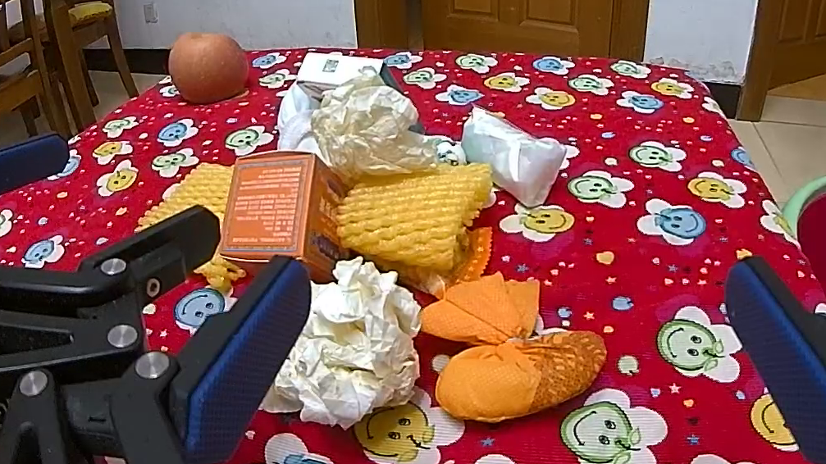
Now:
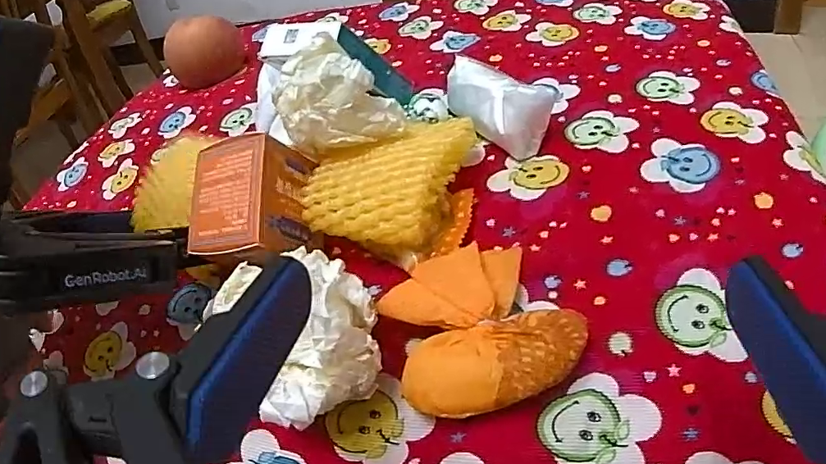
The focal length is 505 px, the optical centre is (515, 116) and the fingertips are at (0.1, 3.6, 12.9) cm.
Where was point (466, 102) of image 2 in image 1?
[482, 150]
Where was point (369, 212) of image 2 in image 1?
[405, 235]
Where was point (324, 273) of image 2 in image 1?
[381, 283]
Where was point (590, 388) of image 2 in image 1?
[605, 400]
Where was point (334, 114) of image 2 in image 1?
[377, 142]
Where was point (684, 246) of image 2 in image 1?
[678, 288]
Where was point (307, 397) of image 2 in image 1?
[359, 396]
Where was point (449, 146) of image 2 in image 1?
[478, 185]
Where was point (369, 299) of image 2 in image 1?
[418, 310]
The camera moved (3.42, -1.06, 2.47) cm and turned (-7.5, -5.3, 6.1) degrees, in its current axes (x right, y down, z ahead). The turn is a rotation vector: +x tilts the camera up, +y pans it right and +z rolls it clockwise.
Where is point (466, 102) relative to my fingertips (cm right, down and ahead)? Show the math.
In image 1: (482, 150)
Lens distortion: small
Corrected for the turn = (482, 150) rotated by (7.5, 5.3, -6.1) degrees = (529, 85)
Disparity in x = 529 − 466 = 63 px
Pixels from centre = 529 − 515 = 14 px
Depth = (focal length × move right − pixels from centre × move ahead) / disparity = (505 × 3.42 − 14 × 2.47) / 63 = (1727.1 − 34.58) / 63 = 1692.52 / 63 = 26.9 cm
Right of the camera = (x − centre x) × depth / focal length = (466 − 515) × 26.9 / 505 = -2.6 cm
Down from the camera = (y − centre y) × depth / focal length = (102 − 116) × 26.9 / 505 = -0.7 cm
From the fingertips = (right, down, depth) − fingertips = (-2.6, -0.7, 26.9) − (0.1, 3.6, 12.9) = (-2.7, -4.3, 14.0) cm
Is that point where the fingertips would close? no
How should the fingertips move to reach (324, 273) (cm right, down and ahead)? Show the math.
In image 1: (381, 283)
Lens distortion: noticeable, but triangulation still works here
Corrected for the turn = (381, 283) rotated by (7.5, 5.3, -6.1) degrees = (448, 220)
Disparity in x = 448 − 324 = 124 px
Pixels from centre = 448 − 515 = -67 px
Depth = (focal length × move right − pixels from centre × move ahead) / disparity = (505 × 3.42 − (-67) × 2.47) / 124 = (1727.1 − (-165.49)) / 124 = 1892.59 / 124 = 15.3 cm
Right of the camera ≈ -6.3 cm
Down from the camera ≈ 5.2 cm
From the fingertips = (right, down, depth) − fingertips = (-6.3, 5.2, 15.3) − (0.1, 3.6, 12.9) = (-6.4, 1.6, 2.4) cm
Is that point where the fingertips would close? no
